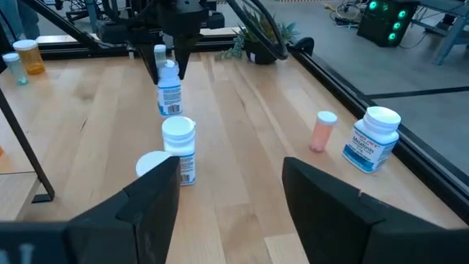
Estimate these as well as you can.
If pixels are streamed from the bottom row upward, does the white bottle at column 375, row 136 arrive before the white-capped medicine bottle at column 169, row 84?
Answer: Yes.
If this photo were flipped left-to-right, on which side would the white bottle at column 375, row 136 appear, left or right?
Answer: Left.
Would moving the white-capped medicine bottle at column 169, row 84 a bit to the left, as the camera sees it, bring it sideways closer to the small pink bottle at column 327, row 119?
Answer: No.
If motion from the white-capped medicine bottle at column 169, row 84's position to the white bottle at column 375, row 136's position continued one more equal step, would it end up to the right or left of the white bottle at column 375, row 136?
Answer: Right.
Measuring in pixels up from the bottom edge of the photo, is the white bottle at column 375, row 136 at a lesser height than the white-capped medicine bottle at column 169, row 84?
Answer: Yes.
